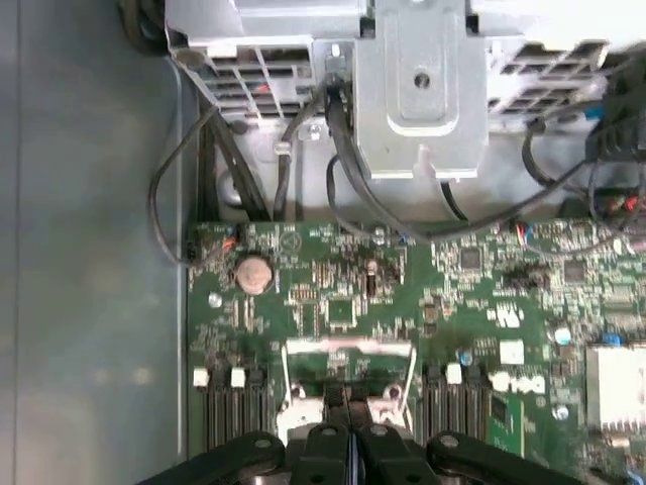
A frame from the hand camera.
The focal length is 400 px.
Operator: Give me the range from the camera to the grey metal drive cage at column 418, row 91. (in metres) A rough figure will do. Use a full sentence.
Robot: The camera is separated from the grey metal drive cage at column 418, row 91 by 0.15m.
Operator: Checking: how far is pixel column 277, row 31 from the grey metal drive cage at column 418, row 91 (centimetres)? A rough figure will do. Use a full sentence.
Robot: The grey metal drive cage at column 418, row 91 lies at a distance from pixel column 277, row 31 of about 6cm.
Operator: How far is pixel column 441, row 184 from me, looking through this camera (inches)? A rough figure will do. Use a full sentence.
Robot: The camera sees pixel column 441, row 184 at a depth of 9in.
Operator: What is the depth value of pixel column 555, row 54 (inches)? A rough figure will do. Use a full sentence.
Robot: Looking through the camera, pixel column 555, row 54 is about 6in away.
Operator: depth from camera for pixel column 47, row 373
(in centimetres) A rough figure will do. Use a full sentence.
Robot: The depth of pixel column 47, row 373 is 12cm.
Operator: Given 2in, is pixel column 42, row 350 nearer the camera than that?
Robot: No
